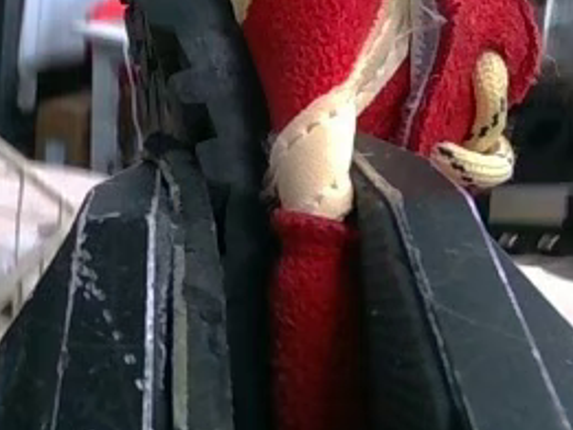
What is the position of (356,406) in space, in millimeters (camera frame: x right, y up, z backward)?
(6, -16, -75)

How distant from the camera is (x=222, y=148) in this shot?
0.088m

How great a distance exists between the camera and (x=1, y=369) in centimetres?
6.2

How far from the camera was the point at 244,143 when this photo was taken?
88mm

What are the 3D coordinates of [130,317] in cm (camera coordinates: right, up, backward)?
(-1.1, -0.7, -6.3)

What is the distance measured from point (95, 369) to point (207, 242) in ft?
0.060

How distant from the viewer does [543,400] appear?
6.2cm

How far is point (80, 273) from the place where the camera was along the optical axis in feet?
0.216

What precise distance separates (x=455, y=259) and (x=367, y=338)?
0.010 m

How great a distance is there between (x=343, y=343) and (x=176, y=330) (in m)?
0.017

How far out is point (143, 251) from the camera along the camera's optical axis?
69 mm

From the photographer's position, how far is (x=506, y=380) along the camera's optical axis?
0.206 ft

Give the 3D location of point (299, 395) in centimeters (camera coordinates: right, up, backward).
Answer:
(0.1, -1.5, -7.5)

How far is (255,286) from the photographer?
80 millimetres

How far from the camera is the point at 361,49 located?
93 mm

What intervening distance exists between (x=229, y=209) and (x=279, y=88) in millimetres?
15
